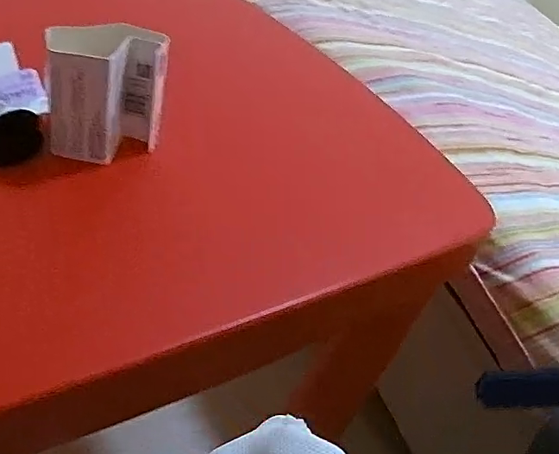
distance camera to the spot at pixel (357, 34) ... 76.5 cm.
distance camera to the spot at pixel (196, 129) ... 32.9 cm.
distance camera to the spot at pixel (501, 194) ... 53.7 cm.
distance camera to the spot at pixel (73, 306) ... 20.5 cm.
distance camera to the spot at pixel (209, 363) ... 22.4 cm.
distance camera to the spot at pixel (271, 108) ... 37.6 cm.
